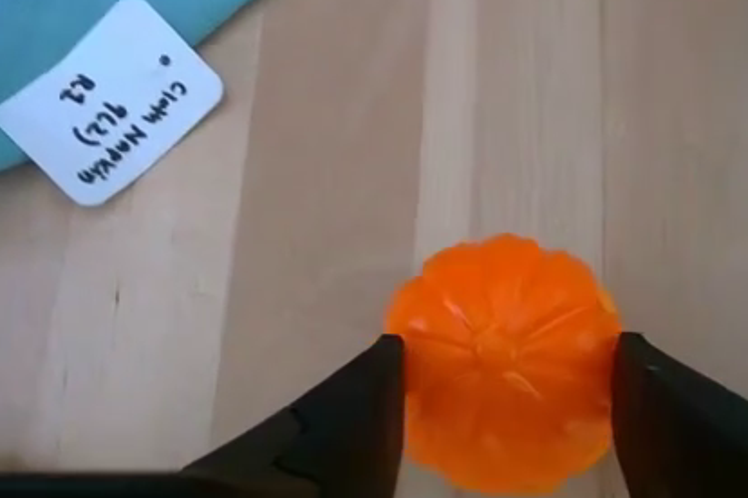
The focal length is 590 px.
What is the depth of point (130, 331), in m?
0.14
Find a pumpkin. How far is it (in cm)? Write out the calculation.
Location: (506, 323)
Edges: (503, 235), (503, 493)
Span in the image = 493 − 235 = 258 px
Physical span ≈ 4.9 cm
Depth = focal length × physical span ÷ span in the image = 590 × 4.9 ÷ 258 = 11.2 cm
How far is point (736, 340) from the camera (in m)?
0.14
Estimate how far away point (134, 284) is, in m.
0.15
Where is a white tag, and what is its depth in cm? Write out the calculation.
Location: (96, 119)
Edges: (41, 167), (182, 39)
Span in the image = √((182 − 41)² + (167 − 39)²) = 190 px
Physical span ≈ 4.8 cm
Depth = focal length × physical span ÷ span in the image = 590 × 4.8 ÷ 190 = 14.9 cm
